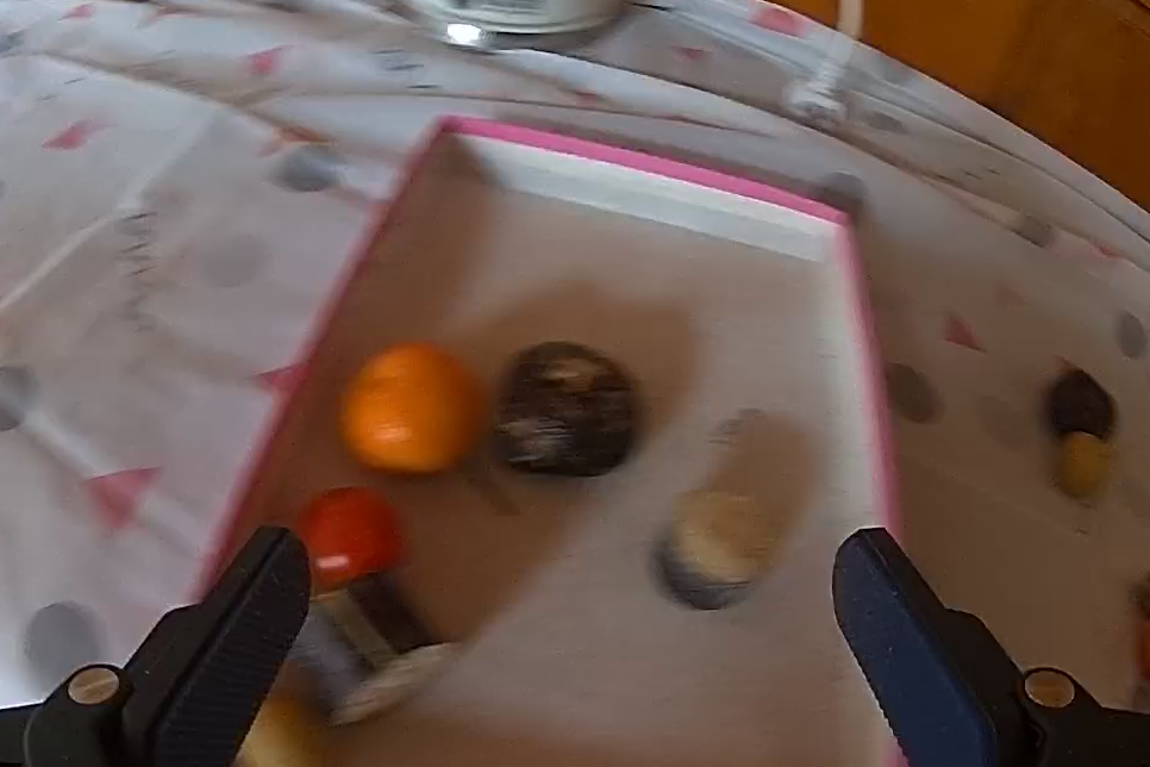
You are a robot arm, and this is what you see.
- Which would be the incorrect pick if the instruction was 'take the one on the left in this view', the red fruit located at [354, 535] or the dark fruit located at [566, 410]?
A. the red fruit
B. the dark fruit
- B
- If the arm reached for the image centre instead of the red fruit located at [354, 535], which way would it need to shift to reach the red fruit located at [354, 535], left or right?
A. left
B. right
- A
